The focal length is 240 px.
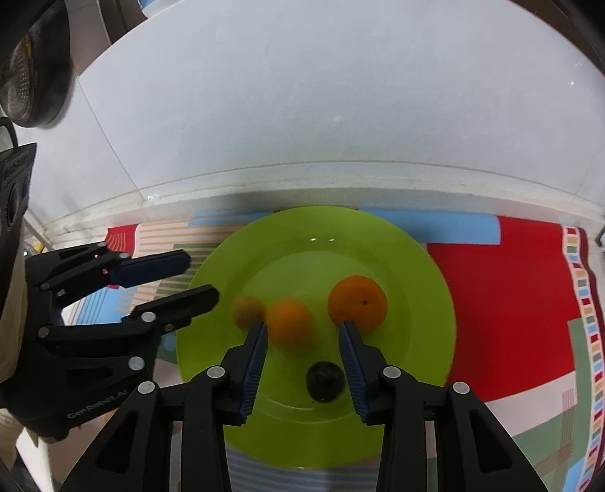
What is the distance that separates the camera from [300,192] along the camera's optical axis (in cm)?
22.7

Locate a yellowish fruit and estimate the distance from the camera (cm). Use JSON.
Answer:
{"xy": [246, 311], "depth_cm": 17.3}

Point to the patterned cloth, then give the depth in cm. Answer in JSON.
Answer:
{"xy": [506, 290], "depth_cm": 16.2}

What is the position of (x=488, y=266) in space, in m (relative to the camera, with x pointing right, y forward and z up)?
(0.179, 0.180, -0.017)

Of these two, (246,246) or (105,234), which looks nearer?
(246,246)

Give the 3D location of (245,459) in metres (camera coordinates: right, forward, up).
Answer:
(-0.043, 0.119, -0.154)

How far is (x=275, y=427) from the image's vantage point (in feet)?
0.410

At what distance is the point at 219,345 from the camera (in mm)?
171

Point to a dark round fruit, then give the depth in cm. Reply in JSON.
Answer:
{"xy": [324, 381], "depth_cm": 13.0}

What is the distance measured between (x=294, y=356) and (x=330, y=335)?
0.103ft

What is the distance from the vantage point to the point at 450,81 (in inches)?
4.99

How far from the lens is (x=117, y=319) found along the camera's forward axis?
21.1cm

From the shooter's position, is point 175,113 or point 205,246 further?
point 205,246

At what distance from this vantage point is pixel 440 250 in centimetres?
20.1

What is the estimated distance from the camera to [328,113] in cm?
17.4

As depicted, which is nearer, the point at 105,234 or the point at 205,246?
the point at 205,246

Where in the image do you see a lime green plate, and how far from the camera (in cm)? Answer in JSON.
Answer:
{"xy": [424, 290], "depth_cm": 16.6}

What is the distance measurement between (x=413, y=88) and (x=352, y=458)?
0.857ft

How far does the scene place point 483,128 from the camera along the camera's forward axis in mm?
149

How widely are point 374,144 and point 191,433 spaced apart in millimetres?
222

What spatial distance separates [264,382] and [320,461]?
7.2cm
